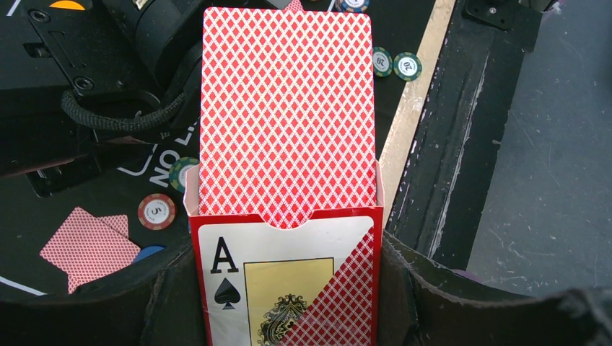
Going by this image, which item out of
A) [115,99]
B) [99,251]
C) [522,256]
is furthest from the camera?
[522,256]

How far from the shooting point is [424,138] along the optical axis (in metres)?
0.399

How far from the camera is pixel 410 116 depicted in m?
0.403

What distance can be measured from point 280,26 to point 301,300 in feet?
0.330

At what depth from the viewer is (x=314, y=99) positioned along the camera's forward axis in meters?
0.113

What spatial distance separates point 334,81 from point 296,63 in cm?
1.5

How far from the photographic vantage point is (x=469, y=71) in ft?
1.369

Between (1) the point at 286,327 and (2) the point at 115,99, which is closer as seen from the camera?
(1) the point at 286,327

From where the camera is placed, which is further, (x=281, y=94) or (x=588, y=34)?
(x=588, y=34)

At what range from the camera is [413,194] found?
387 millimetres

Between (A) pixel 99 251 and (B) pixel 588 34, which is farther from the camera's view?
(B) pixel 588 34

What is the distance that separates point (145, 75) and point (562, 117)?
506mm

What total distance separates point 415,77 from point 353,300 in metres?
0.368

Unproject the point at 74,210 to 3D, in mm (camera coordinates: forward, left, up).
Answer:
(342, 263, -39)

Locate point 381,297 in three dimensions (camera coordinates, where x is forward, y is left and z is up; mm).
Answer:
(110, -25, -43)

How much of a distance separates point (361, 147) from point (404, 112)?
1.041 ft

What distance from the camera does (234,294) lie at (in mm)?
105

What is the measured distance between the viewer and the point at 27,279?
0.328m

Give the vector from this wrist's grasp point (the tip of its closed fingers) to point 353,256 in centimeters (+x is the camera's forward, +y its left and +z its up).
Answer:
(-4.1, -2.3, -0.4)

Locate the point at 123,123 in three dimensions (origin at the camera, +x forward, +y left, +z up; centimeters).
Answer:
(14.8, 9.0, 2.5)

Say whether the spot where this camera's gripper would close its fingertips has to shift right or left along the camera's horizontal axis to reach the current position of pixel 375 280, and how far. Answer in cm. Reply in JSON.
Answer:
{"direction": "right", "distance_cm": 3.1}

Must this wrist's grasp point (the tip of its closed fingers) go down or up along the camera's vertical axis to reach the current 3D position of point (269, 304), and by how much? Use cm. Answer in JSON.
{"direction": "down", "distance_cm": 2.1}

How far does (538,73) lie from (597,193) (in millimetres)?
180

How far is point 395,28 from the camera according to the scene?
41.8cm

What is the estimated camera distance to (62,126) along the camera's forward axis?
5.73 inches

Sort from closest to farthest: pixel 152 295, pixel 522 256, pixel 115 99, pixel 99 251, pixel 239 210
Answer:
pixel 152 295 → pixel 239 210 → pixel 115 99 → pixel 99 251 → pixel 522 256

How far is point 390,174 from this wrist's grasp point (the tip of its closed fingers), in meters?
0.265
